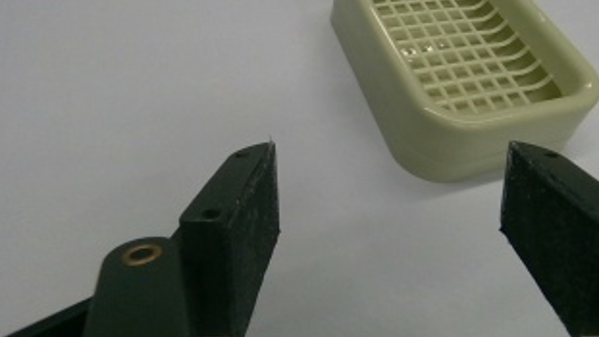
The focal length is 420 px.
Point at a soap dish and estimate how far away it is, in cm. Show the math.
Location: (476, 79)
Edges: (365, 92), (540, 11)
Size in pixels = sqrt((540 - 365)^2 + (92 - 11)^2) = 193 px
Physical size: about 9.1 cm
Depth = focal length * physical size / size in pixels = 420 * 9.1 / 193 = 19.8 cm
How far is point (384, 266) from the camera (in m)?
0.15
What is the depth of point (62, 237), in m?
0.14
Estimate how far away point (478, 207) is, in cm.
16.5
